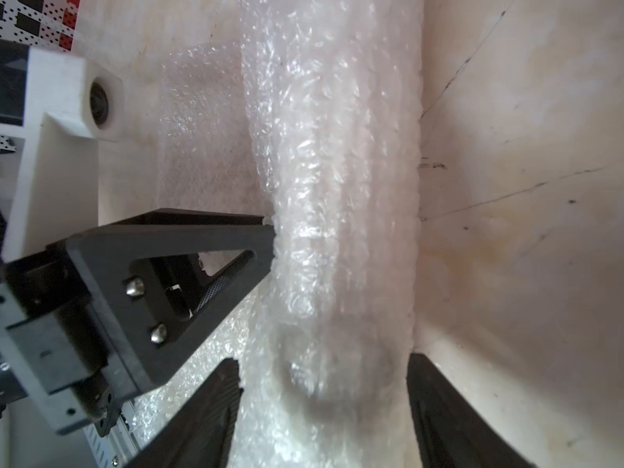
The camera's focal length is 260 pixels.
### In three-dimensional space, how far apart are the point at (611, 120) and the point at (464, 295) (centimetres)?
About 8.2 centimetres apart.

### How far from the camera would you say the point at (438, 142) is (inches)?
I'd estimate 4.9 inches.

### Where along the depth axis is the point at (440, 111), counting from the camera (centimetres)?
Depth: 12.5 centimetres.

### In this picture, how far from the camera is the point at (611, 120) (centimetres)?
The camera is 9.4 centimetres from the point at (611, 120).

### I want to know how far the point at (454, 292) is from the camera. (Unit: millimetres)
About 123 millimetres from the camera.

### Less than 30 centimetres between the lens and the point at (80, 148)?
yep

